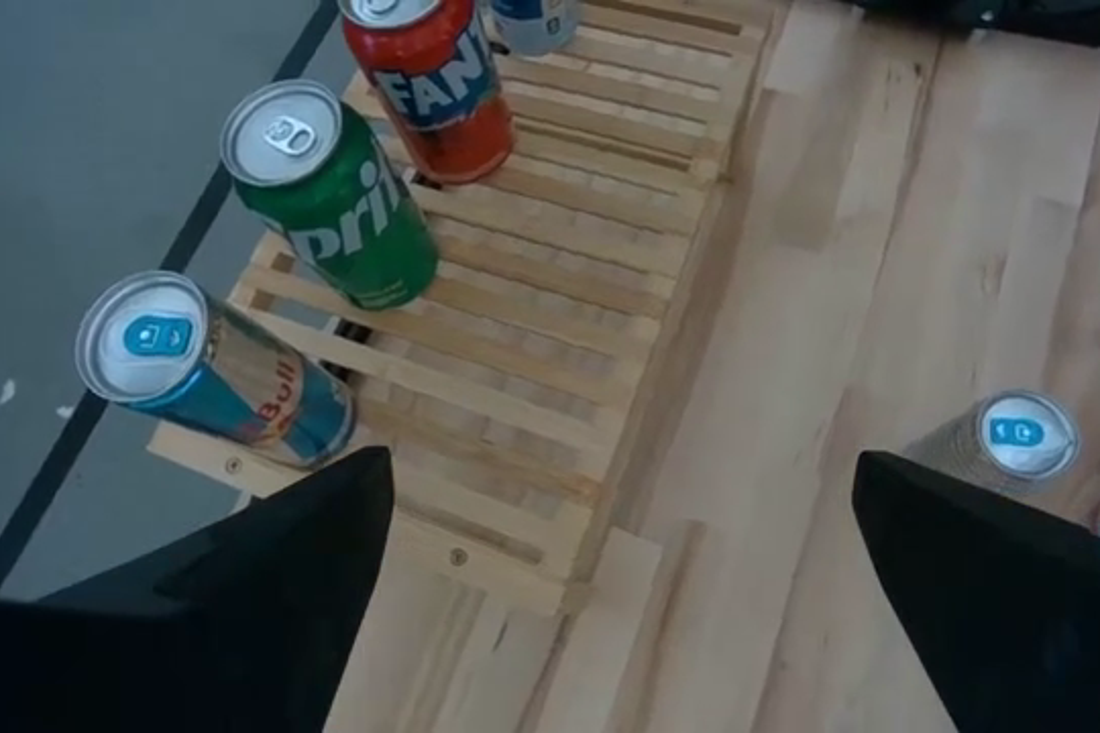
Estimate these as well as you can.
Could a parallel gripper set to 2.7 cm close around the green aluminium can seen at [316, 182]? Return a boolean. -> False
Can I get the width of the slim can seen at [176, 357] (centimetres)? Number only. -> 5.0
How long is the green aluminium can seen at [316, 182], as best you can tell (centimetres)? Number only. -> 12.5
